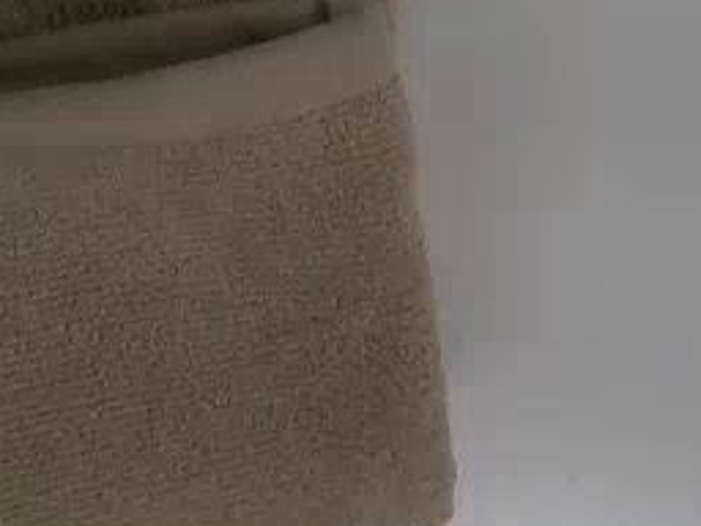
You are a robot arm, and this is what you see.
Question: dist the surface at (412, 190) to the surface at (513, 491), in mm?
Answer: approximately 125 mm

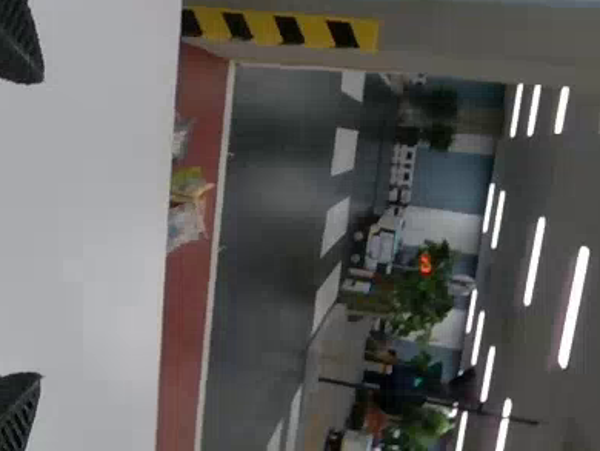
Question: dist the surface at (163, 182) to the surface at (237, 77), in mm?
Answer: approximately 2807 mm

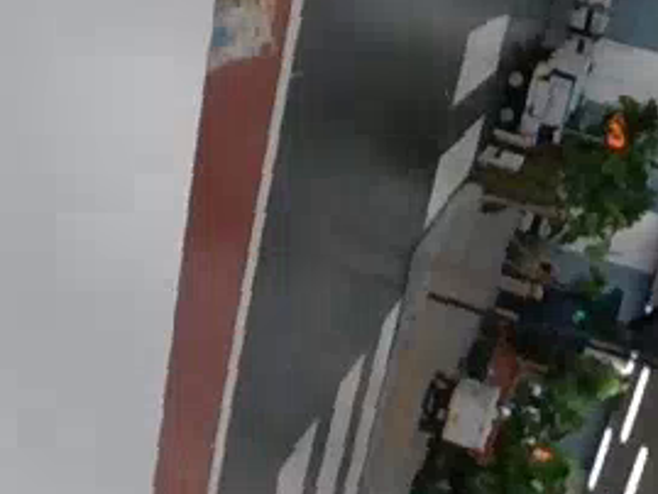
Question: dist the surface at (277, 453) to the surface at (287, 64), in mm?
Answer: approximately 2134 mm

